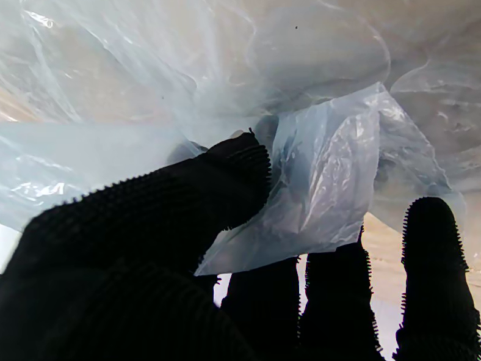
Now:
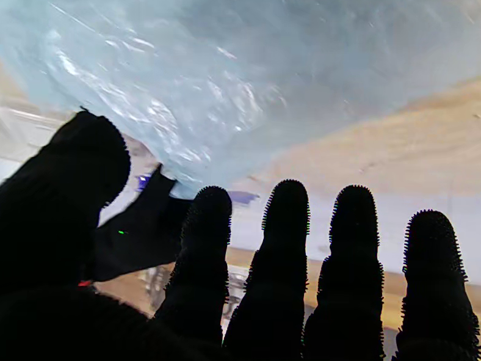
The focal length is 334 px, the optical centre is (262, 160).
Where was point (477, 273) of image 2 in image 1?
out of view
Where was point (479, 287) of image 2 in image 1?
out of view
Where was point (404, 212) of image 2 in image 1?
hidden
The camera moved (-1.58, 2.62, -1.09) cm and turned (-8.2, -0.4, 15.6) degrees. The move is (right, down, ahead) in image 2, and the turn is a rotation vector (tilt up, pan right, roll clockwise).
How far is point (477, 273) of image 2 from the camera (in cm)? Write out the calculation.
In image 1: out of view, so can't triangulate
Depth ≈ 43.7 cm
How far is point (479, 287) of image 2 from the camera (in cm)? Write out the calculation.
In image 1: out of view, so can't triangulate
Depth ≈ 43.2 cm
